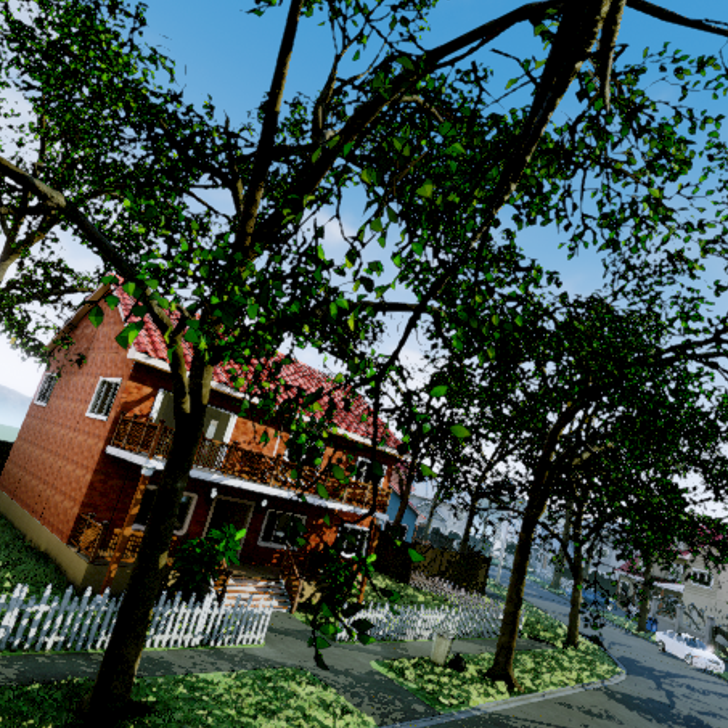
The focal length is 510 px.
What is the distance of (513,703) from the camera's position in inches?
555

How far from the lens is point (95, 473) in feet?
51.7

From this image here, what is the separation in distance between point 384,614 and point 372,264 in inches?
627

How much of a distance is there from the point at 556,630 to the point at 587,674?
7374 mm

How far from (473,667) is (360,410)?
42.2 ft

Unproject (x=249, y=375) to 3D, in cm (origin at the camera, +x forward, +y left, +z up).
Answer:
(2007, 434, -50)

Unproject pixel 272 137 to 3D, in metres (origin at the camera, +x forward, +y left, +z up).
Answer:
(9.02, 1.53, 3.82)

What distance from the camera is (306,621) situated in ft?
53.3

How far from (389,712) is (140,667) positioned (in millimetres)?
5469

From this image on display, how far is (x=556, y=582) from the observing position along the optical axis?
52.6 m

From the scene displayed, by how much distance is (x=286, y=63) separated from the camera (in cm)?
831

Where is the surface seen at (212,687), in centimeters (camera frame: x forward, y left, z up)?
(1030, 304, -658)

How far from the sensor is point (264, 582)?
17.2m

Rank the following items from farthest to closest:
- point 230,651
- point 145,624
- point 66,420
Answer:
1. point 66,420
2. point 230,651
3. point 145,624

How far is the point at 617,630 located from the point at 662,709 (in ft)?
64.3

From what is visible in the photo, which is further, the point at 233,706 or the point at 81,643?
the point at 81,643

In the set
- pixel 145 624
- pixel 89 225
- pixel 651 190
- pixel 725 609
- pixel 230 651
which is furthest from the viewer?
pixel 725 609

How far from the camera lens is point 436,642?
51.0 feet

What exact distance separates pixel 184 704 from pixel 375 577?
19.8 m

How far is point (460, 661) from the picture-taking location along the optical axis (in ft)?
50.2

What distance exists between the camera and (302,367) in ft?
86.3

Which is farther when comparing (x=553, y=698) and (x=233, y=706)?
(x=553, y=698)

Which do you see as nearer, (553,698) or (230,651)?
(230,651)
